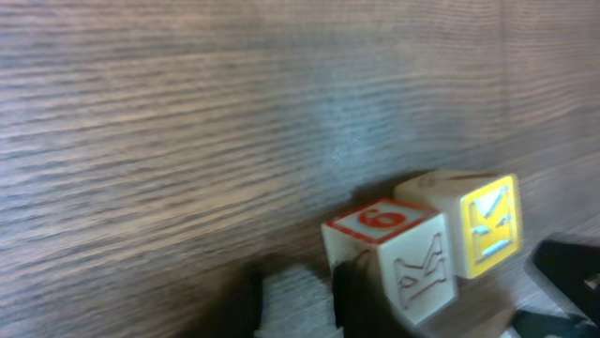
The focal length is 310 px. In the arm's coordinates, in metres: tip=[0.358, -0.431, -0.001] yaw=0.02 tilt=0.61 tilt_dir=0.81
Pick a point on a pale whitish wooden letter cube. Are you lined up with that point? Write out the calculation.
Pale whitish wooden letter cube: at (473, 196)
Going straight down, the gripper lands at: (285, 267)
Offset right in the picture: about 0.052 m
Offset up in the picture: about 0.026 m
Picture right, in the arm's axes = (cos(yaw), sin(yaw)) = (cos(0.02), sin(0.02)) = (1.000, 0.020)
Picture up, in the arm's axes = (-sin(yaw), cos(yaw)) = (-0.020, 1.000)
Move = offset right * picture right + offset up * picture up = 0.052 * (1.000, 0.020) + 0.026 * (-0.020, 1.000) = (0.051, 0.027) m
Target = tip + move = (0.358, -0.431) + (0.051, 0.027) = (0.409, -0.404) m
Distance to move = sqrt(0.051^2 + 0.027^2) = 0.058 m
Lined up (within 0.02 m)? 0.058 >= 0.02, so no
